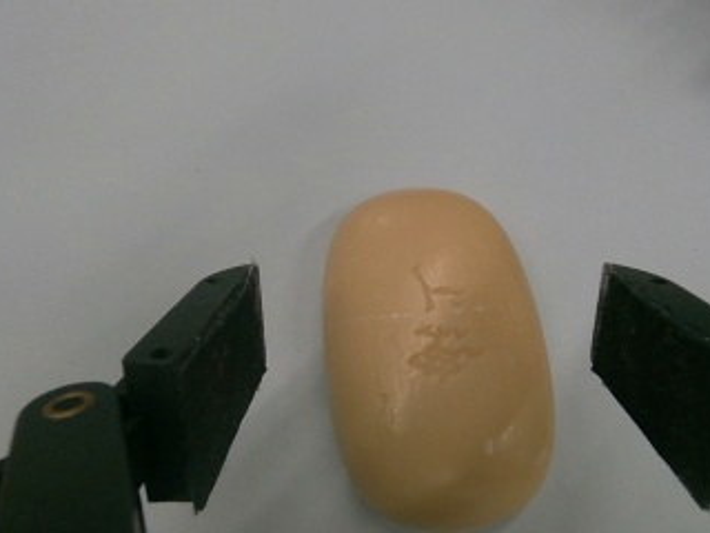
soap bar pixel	[438, 356]
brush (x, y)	not found
